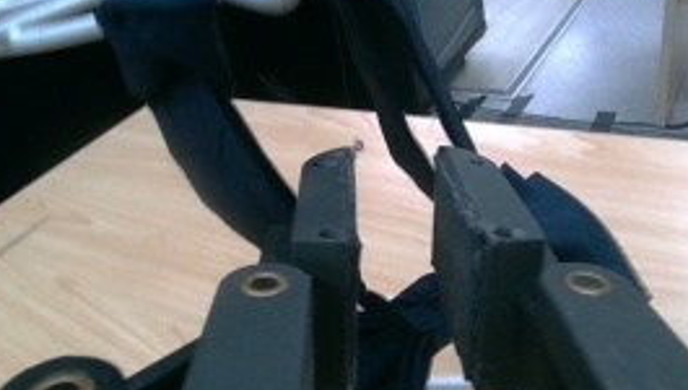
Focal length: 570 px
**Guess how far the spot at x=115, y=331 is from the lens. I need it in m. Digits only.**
0.339

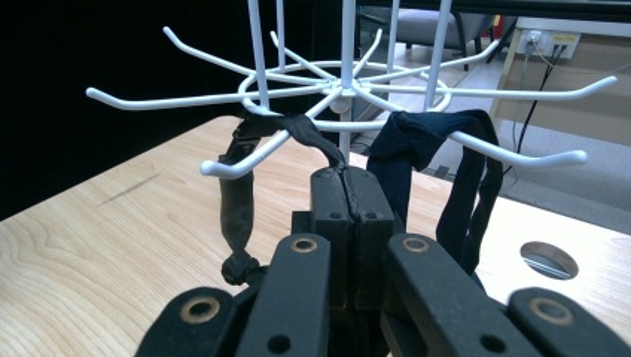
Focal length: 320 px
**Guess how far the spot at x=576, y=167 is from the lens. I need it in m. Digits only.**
1.567

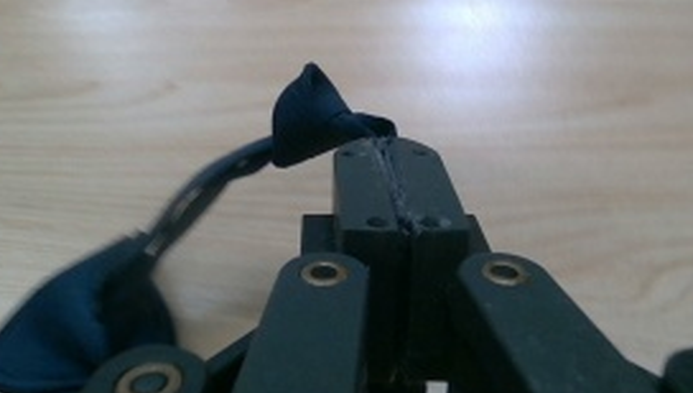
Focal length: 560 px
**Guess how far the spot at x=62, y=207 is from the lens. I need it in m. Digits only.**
0.186

